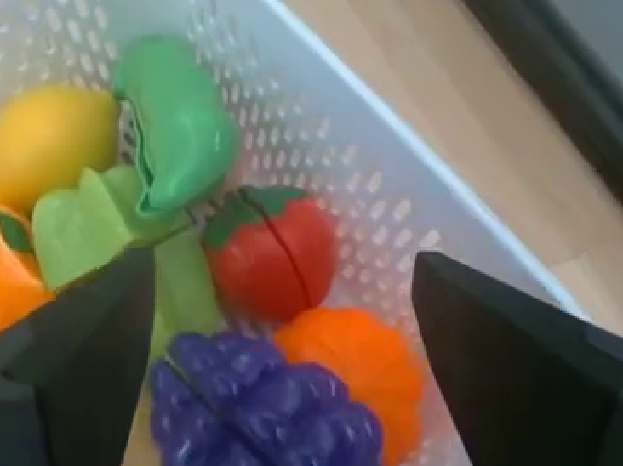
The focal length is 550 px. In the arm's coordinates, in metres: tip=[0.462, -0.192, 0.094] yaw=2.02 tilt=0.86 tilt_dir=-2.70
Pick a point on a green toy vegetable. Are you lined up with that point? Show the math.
Green toy vegetable: at (186, 128)
Where the gripper would land if lowered straight down: (270, 337)
Error right in the image ~ -0.024 m
Error up in the image ~ 0.059 m
Image right, in the arm's axes = (cos(yaw), sin(yaw)) = (cos(2.02), sin(2.02)) = (-0.434, 0.901)
Image up, in the arm's axes = (-sin(yaw), cos(yaw)) = (-0.901, -0.434)
Move = error right * image right + error up * image up = -0.024 * (-0.434, 0.901) + 0.059 * (-0.901, -0.434) = (-0.043, -0.047) m
Target = tip + move = (0.462, -0.192) + (-0.043, -0.047) = (0.419, -0.239) m
Distance to move = sqrt((-0.043)**2 + (-0.047)**2) = 0.064 m
Lined up (within 0.02 m)? 0.064 >= 0.02, so no
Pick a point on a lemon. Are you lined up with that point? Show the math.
Lemon: at (50, 140)
Where the gripper would land if lowered straight down: (270, 337)
Error right in the image ~ -0.071 m
Error up in the image ~ 0.067 m
Image right, in the arm's axes = (cos(yaw), sin(yaw)) = (cos(2.02), sin(2.02)) = (-0.434, 0.901)
Image up, in the arm's axes = (-sin(yaw), cos(yaw)) = (-0.901, -0.434)
Move = error right * image right + error up * image up = -0.071 * (-0.434, 0.901) + 0.067 * (-0.901, -0.434) = (-0.030, -0.093) m
Target = tip + move = (0.462, -0.192) + (-0.030, -0.093) = (0.432, -0.285) m
Distance to move = sqrt((-0.030)**2 + (-0.093)**2) = 0.098 m
Lined up (within 0.02 m)? 0.098 >= 0.02, so no
